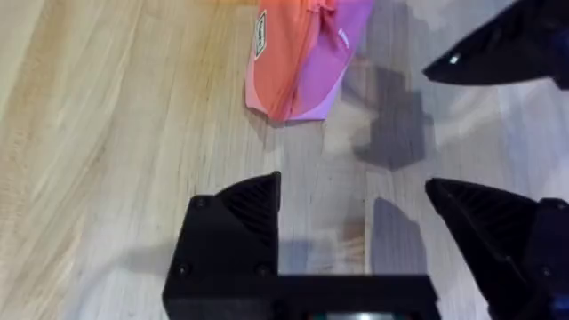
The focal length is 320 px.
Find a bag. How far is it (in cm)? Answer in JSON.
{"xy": [308, 30], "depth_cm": 22.5}
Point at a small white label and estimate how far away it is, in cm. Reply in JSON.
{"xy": [261, 22], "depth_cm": 26.2}
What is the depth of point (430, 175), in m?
0.29
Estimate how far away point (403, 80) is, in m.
0.32
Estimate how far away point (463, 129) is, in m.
0.31
